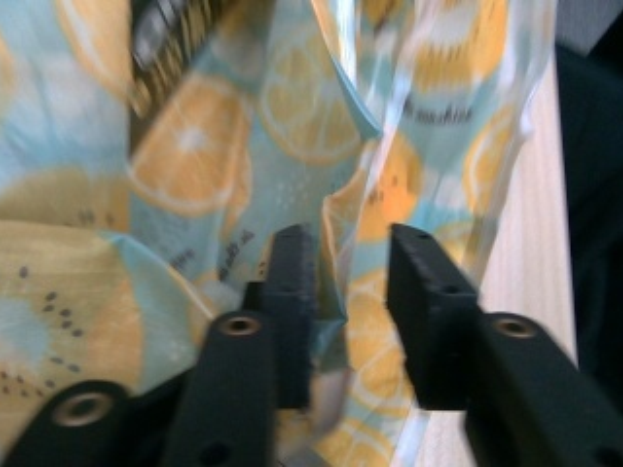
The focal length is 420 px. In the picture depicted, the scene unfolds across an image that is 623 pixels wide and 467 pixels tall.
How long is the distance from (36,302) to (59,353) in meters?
0.016

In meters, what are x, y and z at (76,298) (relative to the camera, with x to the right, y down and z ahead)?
(-0.066, 0.018, 0.118)

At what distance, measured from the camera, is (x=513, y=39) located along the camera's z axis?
0.559 feet

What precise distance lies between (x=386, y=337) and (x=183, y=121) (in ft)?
0.326

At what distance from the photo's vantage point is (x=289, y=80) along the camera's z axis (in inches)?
4.99

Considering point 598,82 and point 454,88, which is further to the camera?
point 598,82

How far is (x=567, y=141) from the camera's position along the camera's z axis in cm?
24.2

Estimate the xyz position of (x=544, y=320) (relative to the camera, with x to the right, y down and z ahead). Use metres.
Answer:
(0.085, 0.032, 0.153)

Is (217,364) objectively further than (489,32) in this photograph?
No

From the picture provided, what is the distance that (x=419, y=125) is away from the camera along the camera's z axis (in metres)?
0.160

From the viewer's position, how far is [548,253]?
0.523 feet

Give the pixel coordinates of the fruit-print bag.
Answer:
[195,146]

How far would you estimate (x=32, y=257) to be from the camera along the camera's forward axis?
115 mm

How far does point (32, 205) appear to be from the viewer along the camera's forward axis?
0.122m

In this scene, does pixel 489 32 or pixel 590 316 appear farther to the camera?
pixel 590 316

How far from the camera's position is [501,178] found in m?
0.163

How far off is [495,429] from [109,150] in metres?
0.129

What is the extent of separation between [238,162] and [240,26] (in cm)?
5.2
